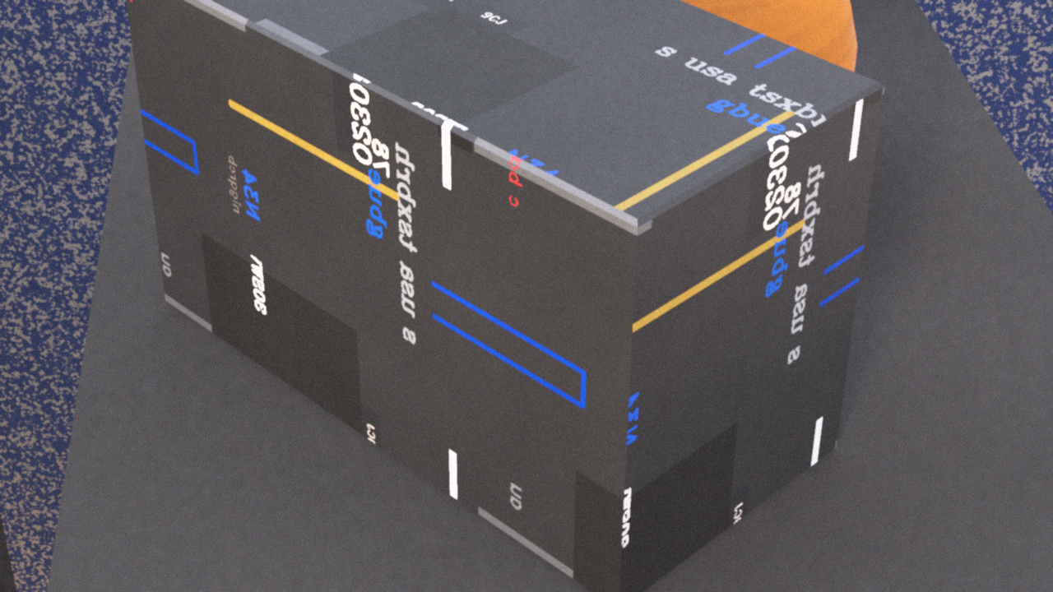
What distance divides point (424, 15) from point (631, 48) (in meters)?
0.038

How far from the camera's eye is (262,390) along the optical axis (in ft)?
1.205

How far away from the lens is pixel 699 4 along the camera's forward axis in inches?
14.77

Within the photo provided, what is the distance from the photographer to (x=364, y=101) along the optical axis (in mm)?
308

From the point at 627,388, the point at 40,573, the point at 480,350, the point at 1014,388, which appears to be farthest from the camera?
the point at 40,573

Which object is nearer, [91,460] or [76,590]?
[76,590]

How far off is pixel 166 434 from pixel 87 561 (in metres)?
0.037

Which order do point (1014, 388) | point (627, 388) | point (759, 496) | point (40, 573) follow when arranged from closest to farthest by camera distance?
point (627, 388)
point (759, 496)
point (1014, 388)
point (40, 573)

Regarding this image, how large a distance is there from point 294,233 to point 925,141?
0.181 m

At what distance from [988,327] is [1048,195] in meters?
0.560

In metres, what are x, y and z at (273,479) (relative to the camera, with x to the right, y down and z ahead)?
(-0.048, 0.035, 0.345)

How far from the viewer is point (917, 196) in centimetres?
42.9

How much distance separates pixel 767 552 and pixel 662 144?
0.274 ft

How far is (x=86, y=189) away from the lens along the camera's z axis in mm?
943

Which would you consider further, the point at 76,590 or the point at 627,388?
the point at 76,590

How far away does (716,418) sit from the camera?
1.027 ft

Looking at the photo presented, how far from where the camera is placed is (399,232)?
31.7 centimetres

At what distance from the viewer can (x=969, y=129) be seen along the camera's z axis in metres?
0.456

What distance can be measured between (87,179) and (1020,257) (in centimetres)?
63.1

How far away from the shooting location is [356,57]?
0.313 metres

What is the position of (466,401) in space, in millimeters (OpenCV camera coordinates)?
(-11, 19, 323)

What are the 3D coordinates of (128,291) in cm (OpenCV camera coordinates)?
(-8.6, -0.1, 39.6)
